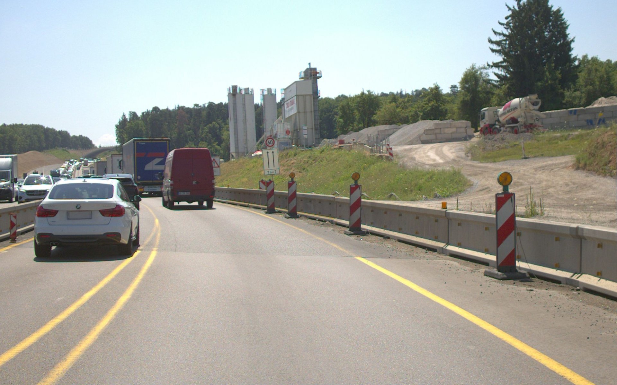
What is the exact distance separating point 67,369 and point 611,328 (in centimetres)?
521

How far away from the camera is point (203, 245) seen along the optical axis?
24.0 metres

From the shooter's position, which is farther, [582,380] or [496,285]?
[496,285]

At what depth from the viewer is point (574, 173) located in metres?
58.2

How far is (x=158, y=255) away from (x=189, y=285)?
19.3ft

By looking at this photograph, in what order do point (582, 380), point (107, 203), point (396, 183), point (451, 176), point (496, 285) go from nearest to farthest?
point (582, 380), point (496, 285), point (107, 203), point (451, 176), point (396, 183)

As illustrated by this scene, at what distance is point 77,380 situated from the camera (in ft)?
27.0

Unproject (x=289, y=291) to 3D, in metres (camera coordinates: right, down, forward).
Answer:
(-0.22, 1.35, 14.40)

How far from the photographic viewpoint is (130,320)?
11754 mm

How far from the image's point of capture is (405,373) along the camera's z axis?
842 centimetres

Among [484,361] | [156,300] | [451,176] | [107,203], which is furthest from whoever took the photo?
[451,176]

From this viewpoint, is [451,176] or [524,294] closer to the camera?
[524,294]

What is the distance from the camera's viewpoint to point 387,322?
11.3m

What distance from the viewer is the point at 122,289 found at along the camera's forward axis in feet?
49.2

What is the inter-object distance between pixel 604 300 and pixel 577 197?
34729mm

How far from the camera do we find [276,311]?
12344mm

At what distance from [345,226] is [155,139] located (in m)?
48.7

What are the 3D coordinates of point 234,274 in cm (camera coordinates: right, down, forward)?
(-111, 131, 1689)

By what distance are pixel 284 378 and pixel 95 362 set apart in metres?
1.85

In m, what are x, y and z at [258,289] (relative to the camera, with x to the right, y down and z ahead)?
(-0.64, 1.34, 14.66)

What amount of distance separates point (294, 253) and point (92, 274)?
486cm

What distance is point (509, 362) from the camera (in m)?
8.84

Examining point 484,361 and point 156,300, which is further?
point 156,300
